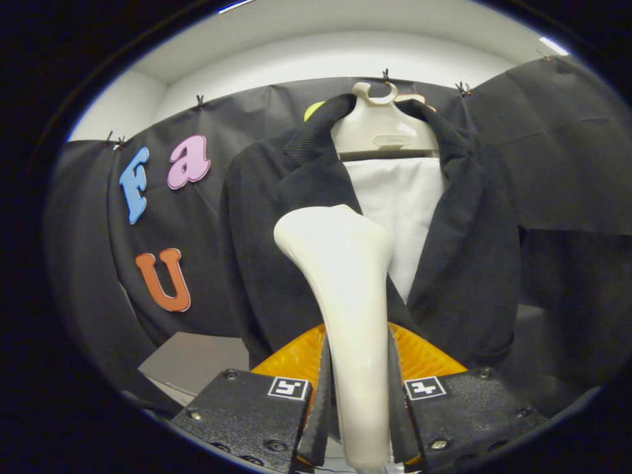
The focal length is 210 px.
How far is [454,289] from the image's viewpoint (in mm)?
192

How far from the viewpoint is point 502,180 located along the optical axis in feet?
0.638

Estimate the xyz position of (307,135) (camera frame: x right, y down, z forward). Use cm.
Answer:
(-1.6, -13.1, 21.7)

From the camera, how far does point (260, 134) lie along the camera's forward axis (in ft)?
2.141

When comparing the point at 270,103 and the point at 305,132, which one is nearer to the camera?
the point at 305,132

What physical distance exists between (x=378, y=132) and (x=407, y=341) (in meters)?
0.265

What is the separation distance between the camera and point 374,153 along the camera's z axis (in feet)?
0.786

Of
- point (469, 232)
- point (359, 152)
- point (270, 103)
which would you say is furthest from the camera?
point (270, 103)

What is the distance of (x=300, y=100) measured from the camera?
2.068ft

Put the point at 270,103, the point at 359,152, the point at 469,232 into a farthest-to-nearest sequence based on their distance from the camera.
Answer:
the point at 270,103, the point at 359,152, the point at 469,232

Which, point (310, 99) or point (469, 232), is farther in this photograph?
point (310, 99)

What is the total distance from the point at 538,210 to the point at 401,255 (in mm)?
651

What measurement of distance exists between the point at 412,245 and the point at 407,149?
0.141 metres

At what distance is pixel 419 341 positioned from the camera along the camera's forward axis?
9.6 cm

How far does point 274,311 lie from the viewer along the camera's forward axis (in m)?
0.224

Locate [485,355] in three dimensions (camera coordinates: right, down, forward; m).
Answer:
(0.224, 0.197, 0.176)

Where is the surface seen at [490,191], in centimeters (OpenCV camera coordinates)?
(21.0, -6.7, 19.0)

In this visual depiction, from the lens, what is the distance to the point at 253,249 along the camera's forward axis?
22.8 centimetres

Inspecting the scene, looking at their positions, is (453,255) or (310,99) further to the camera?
(310,99)

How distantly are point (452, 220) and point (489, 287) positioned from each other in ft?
0.366

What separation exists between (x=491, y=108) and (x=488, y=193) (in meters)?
0.730

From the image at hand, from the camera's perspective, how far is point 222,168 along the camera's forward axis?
66.7 cm

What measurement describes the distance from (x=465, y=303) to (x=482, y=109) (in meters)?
0.902
